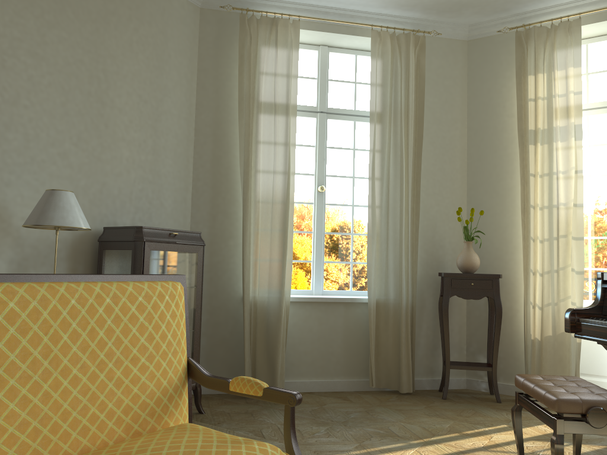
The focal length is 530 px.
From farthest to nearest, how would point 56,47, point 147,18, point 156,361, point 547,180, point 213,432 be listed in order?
1. point 547,180
2. point 147,18
3. point 56,47
4. point 156,361
5. point 213,432

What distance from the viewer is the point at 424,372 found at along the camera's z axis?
5039 millimetres

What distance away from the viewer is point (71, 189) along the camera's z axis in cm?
373

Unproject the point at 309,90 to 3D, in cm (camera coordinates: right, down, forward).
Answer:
(6, -139, 533)

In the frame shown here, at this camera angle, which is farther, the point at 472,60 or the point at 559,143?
the point at 472,60

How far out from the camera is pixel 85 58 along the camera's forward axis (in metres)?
3.85

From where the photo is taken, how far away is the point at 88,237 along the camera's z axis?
384cm

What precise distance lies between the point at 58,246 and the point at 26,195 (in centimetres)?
40

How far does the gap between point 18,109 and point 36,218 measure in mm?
896

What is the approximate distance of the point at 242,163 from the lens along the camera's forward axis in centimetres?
465

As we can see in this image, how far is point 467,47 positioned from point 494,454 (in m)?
3.89

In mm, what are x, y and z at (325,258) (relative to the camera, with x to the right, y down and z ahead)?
(222, 305, 5248)

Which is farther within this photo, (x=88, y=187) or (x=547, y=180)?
(x=547, y=180)

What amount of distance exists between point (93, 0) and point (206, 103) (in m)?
1.24

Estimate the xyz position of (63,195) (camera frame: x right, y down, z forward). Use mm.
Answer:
(-1423, -188, 3113)

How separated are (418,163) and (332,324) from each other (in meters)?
1.72

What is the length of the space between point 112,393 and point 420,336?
3.80m

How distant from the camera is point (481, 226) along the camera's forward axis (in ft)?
16.9

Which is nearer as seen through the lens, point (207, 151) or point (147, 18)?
point (147, 18)

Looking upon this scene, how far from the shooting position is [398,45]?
16.5ft

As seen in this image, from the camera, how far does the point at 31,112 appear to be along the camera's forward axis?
11.5 ft

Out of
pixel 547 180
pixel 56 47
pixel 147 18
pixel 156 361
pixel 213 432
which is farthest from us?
pixel 547 180

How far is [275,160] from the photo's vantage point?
15.3 feet
